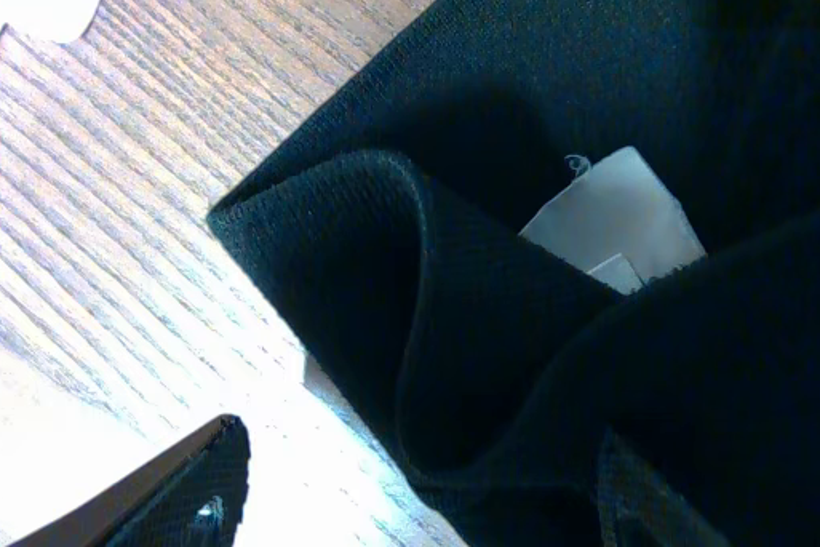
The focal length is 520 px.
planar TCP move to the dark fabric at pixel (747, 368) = Right by 6 centimeters and up by 2 centimeters.
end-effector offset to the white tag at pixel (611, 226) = Right by 4 centimeters, up by 4 centimeters and forward by 1 centimeter.
